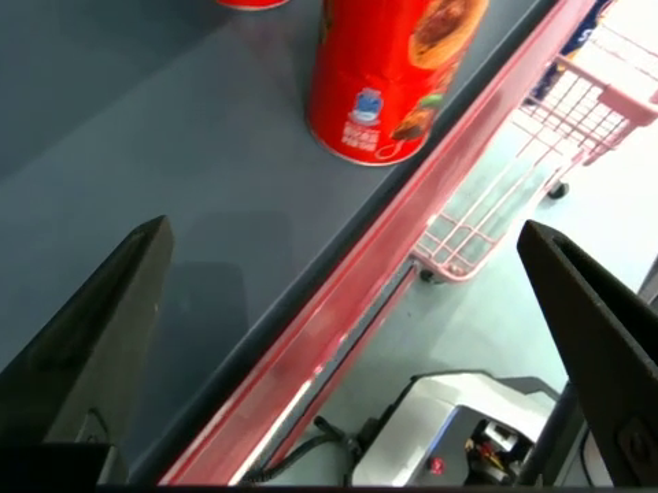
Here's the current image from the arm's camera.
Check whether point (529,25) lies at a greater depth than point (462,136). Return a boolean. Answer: True
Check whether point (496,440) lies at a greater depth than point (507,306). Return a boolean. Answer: False
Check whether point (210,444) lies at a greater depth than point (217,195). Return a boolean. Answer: False
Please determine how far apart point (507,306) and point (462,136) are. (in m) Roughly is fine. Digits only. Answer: 1.12
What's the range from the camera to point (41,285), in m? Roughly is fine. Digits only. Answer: 0.18
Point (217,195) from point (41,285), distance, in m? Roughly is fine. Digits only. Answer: 0.08
